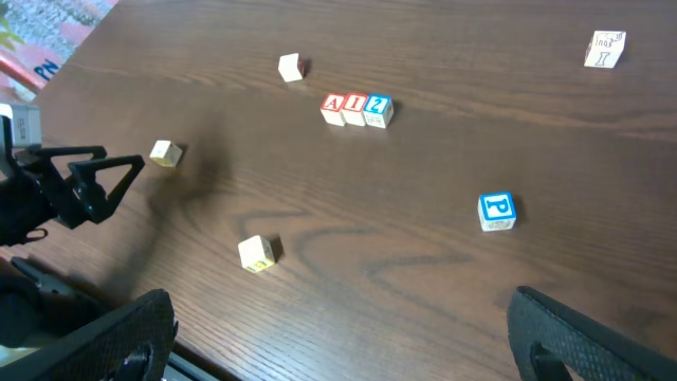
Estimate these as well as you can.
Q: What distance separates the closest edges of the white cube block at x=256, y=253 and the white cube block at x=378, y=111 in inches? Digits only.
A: 8
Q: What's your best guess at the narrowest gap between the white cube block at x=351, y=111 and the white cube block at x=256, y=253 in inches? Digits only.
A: 8
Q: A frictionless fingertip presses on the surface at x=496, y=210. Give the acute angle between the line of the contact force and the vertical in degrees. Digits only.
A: 0
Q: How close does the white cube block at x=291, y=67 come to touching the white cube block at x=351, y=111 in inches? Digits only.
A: 4
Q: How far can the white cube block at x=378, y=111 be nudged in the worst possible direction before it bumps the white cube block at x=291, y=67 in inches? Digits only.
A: 6
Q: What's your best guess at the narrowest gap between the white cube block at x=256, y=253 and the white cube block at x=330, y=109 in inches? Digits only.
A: 7
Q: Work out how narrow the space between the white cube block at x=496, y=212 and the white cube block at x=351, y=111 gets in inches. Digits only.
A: 7
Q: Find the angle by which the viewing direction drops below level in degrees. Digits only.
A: 58
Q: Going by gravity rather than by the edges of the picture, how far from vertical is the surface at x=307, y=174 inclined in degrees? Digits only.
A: 90
